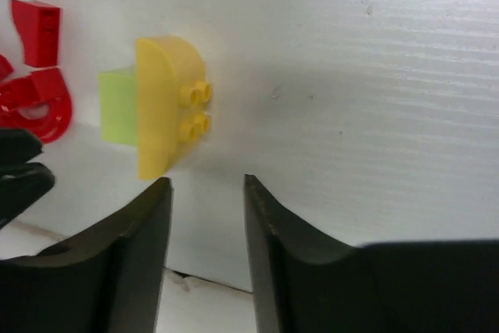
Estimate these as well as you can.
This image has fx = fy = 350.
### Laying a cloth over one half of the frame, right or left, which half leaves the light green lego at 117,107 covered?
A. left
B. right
A

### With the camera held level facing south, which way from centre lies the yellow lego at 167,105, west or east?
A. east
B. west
A

